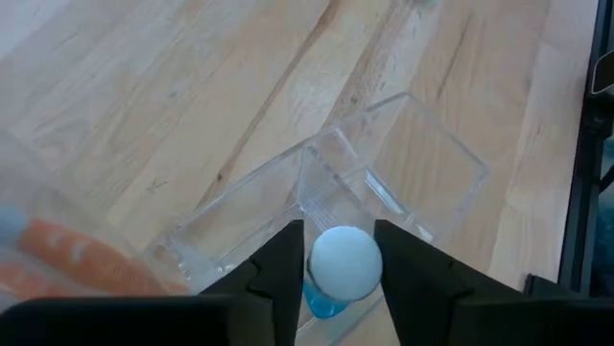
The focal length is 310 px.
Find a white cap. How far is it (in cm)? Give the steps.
Pixel: (346, 255)
Endpoints: (345, 226), (345, 300)
Size in pixels = 300 - 226 = 74 px
True size ≈ 2.1 cm
Distance = focal length × true size / size in pixels = 310 × 2.1 / 74 = 8.8 cm
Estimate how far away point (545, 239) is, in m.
0.213
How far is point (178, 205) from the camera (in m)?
0.204
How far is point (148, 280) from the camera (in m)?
0.185
